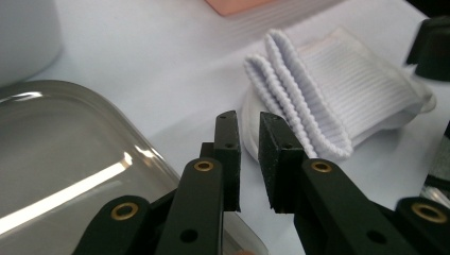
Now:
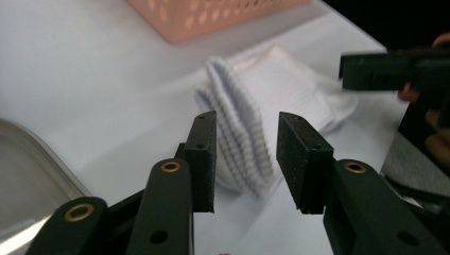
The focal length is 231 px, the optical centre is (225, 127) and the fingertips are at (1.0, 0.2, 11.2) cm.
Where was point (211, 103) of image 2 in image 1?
[267, 77]
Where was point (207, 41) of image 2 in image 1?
[257, 15]
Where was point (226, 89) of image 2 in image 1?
[284, 63]
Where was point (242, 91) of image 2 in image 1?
[301, 66]
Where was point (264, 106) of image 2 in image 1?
[325, 85]
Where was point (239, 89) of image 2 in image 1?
[298, 64]
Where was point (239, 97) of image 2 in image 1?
[298, 71]
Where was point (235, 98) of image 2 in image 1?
[293, 73]
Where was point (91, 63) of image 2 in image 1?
[148, 33]
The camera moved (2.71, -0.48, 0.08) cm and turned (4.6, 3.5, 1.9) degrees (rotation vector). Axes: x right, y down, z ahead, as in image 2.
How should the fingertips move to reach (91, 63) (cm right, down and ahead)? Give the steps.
In image 1: (148, 33)
Lens distortion: small
Without the rotation = (148, 33) rotated by (-4.6, -3.5, -1.9) degrees = (132, 55)
Shift in x = 132 - 91 = 41 px
Pixels from centre = 132 - 225 = -93 px
Depth = (focal length * move right - pixels from centre * move ahead) / shift = (231 * 2.71 - (-93) * 0.08) / 41 = (626.01 - (-7.44)) / 41 = 633.45 / 41 = 15.5 cm
Right of the camera = (x - centre x) * depth / focal length = (91 - 225) * 15.5 / 231 = -9.0 cm
Down from the camera = (y - centre y) * depth / focal length = (63 - 127) * 15.5 / 231 = -4.3 cm
Offset = (right, down, depth) - fingertips = (-9.0, -4.3, 15.5) - (1.0, 0.2, 11.2) = (-10.0, -4.5, 4.3) cm
Between the fingers? no
